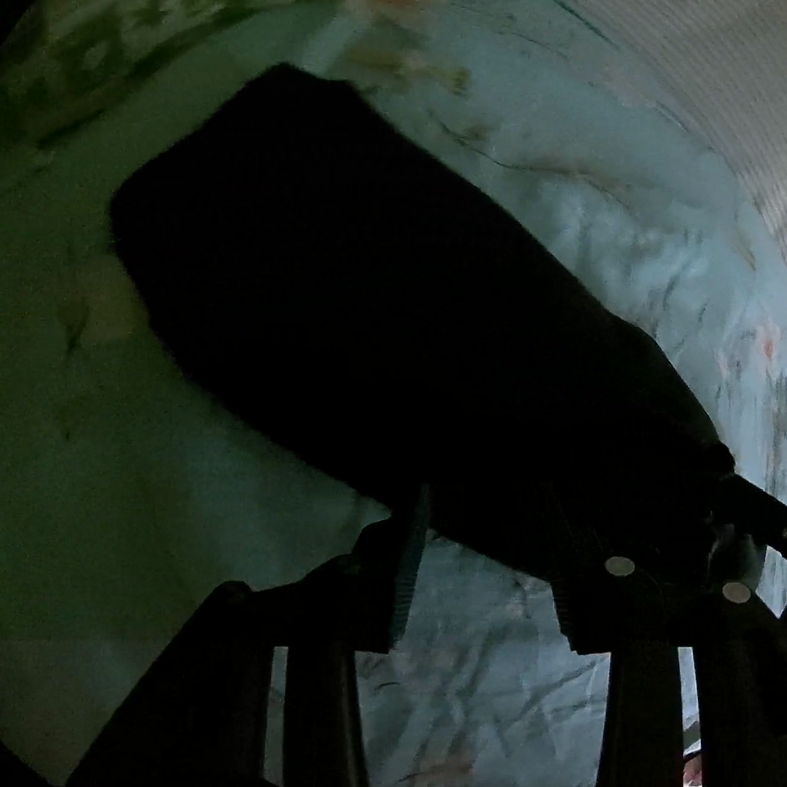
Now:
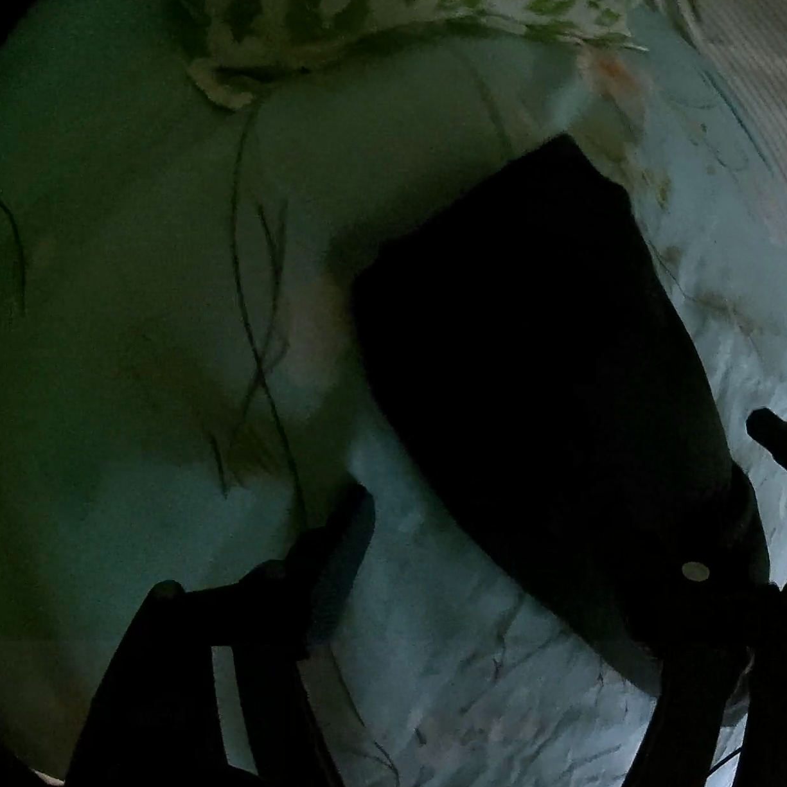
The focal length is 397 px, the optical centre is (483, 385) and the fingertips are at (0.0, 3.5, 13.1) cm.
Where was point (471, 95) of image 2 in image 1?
[218, 68]
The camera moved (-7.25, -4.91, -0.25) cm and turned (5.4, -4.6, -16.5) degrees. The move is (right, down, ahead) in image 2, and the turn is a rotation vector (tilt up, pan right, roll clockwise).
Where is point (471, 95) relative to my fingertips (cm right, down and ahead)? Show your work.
In image 1: (218, 68)
Lens distortion: too large to triangulate
Depth ≈ 16.2 cm
Right of the camera ≈ -0.6 cm
Down from the camera ≈ -14.8 cm
From the fingertips = (right, down, depth) - fingertips = (-0.6, -14.8, 16.2) - (0.0, 3.5, 13.1) = (-0.6, -18.3, 3.1) cm
Would closing now pinch that exact spot? no
